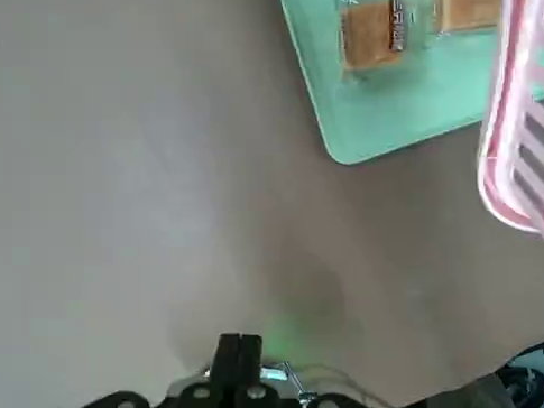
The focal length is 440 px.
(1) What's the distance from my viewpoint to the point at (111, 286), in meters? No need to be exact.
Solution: 0.68
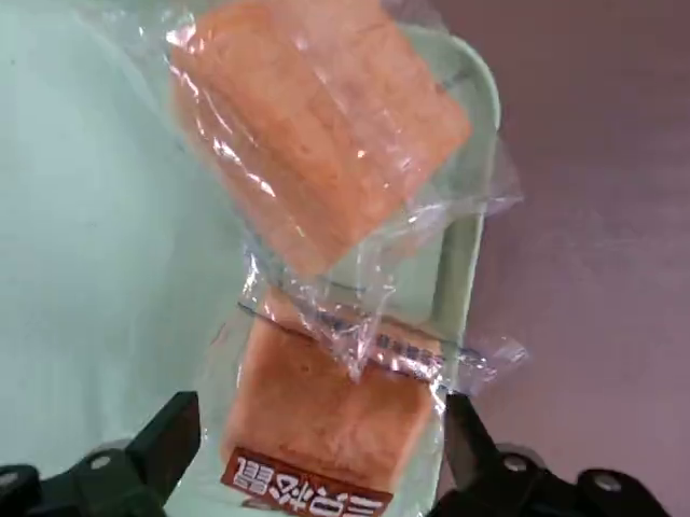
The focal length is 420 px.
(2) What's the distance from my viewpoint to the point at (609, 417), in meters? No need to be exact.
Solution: 0.22
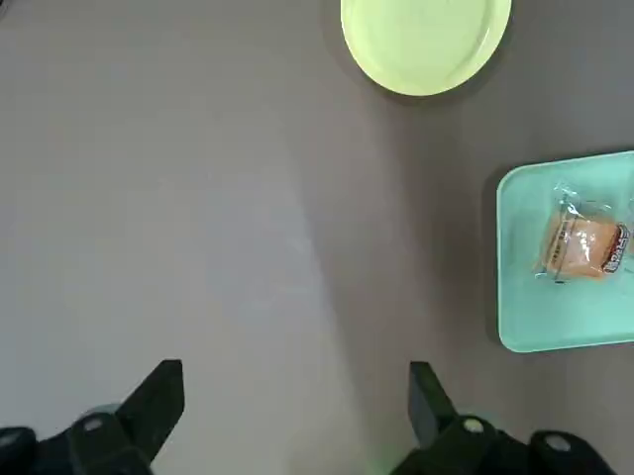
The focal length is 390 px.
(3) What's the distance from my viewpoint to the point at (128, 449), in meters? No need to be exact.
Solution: 0.08
